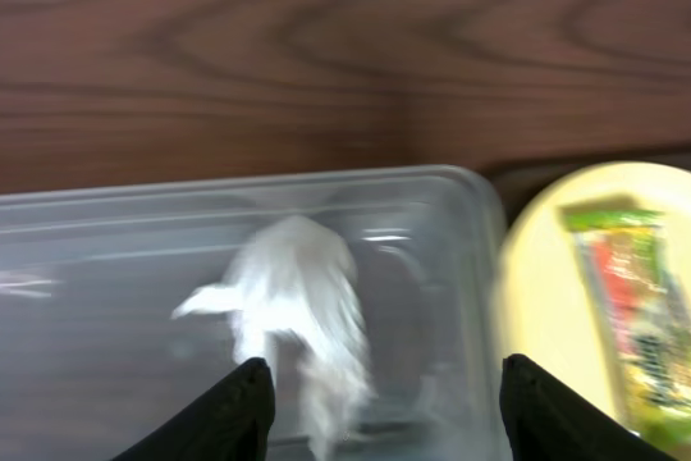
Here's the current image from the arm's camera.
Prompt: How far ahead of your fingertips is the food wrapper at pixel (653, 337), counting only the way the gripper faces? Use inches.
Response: 5.0

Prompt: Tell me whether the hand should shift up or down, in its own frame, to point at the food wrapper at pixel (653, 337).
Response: down

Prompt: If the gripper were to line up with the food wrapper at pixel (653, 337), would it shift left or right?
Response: right

